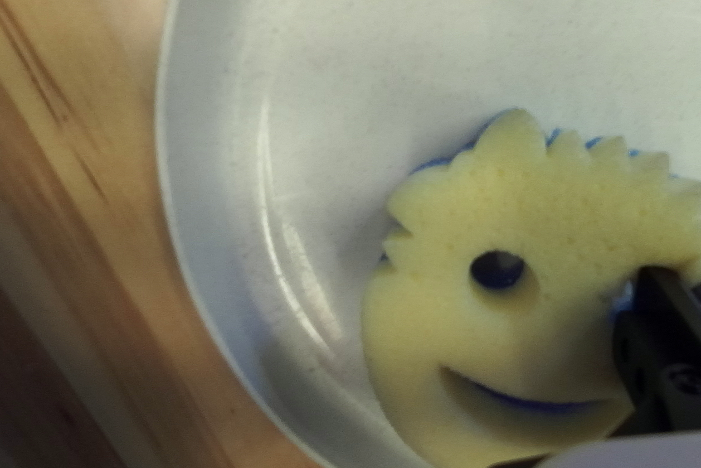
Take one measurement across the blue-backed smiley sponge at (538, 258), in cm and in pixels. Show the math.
Physical span ~ 10.0 cm
Opposite edges: (417, 453), (614, 137)
Span in the image = sqrt((614 - 417)**2 + (453 - 137)**2) = 372 px
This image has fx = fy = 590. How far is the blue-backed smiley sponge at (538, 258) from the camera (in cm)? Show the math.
Distance = focal length * physical span / span in the image = 590 * 10.0 / 372 = 15.9 cm
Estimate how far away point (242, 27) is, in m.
0.156
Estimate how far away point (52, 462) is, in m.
0.211
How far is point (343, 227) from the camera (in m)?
0.183
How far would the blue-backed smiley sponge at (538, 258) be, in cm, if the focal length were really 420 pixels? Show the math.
Distance = focal length * physical span / span in the image = 420 * 10.0 / 372 = 11.3 cm
